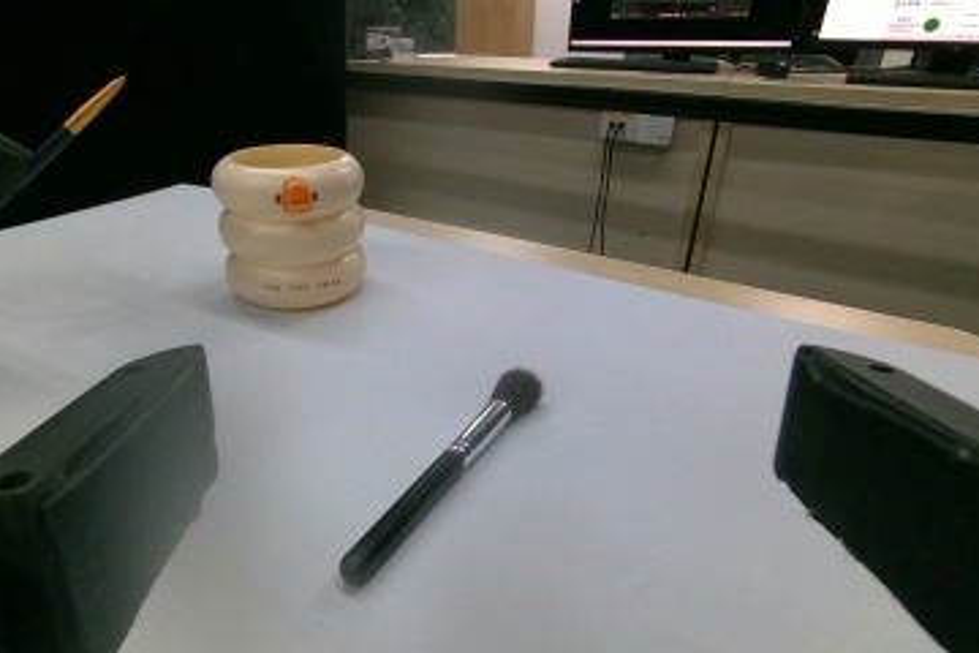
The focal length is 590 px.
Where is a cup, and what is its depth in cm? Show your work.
Location: (284, 186)
Endpoints: (220, 229), (364, 224)
Apparent span = sqrt((364 - 220)^2 + (229 - 224)^2) = 144 px
Physical span ≈ 9.7 cm
Distance = focal length * physical span / apparent span = 590 * 9.7 / 144 = 39.7 cm
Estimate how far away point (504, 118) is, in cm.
158.1
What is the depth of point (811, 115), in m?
0.95
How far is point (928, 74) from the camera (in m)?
1.32
